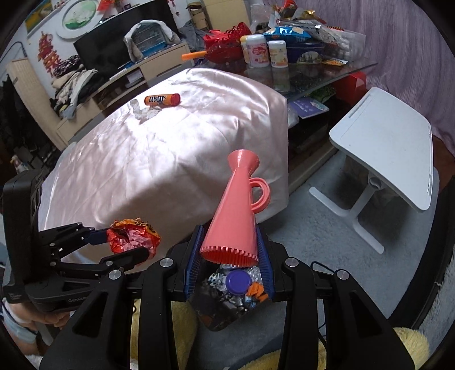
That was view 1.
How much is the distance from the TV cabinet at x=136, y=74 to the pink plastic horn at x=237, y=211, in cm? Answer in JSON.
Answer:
{"value_cm": 171.6}
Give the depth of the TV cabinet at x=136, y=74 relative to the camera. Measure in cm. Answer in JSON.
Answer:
{"value_cm": 119.4}
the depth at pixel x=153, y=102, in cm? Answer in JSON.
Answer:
{"value_cm": 37.0}
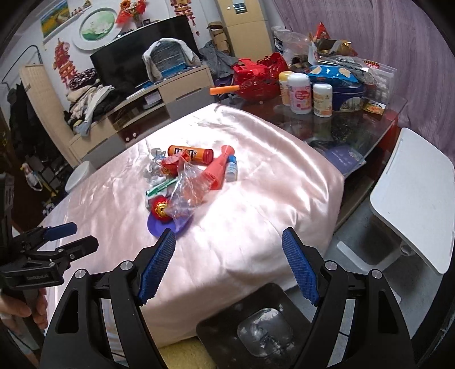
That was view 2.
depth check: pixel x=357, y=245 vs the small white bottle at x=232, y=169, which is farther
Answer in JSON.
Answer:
{"value": "pixel x=357, y=245"}
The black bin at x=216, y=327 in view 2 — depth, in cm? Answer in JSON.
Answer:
{"value_cm": 32.0}
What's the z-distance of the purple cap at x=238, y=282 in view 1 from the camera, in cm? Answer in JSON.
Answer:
{"value_cm": 43.3}
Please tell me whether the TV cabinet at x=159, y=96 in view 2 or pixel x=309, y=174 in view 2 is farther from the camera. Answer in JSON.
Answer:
{"value": "TV cabinet at x=159, y=96 in view 2"}
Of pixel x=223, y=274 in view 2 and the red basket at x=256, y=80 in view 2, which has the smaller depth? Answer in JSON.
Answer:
{"value": "pixel x=223, y=274 in view 2"}
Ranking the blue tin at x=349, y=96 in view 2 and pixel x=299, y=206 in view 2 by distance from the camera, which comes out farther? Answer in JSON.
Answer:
{"value": "blue tin at x=349, y=96 in view 2"}
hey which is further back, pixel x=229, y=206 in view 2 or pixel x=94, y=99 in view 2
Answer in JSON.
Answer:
{"value": "pixel x=94, y=99 in view 2"}
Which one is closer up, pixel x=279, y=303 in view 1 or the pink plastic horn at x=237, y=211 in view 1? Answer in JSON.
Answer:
{"value": "pink plastic horn at x=237, y=211 in view 1"}
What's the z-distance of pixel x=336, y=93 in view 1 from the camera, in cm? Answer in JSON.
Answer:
{"value_cm": 53.9}
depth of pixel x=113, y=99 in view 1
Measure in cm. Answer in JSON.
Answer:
{"value_cm": 125.0}
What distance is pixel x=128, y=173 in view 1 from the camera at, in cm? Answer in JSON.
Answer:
{"value_cm": 26.2}
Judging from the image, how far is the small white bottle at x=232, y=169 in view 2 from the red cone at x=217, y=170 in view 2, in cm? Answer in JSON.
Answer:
{"value_cm": 2.5}
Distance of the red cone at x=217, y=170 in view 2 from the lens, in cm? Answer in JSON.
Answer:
{"value_cm": 28.2}
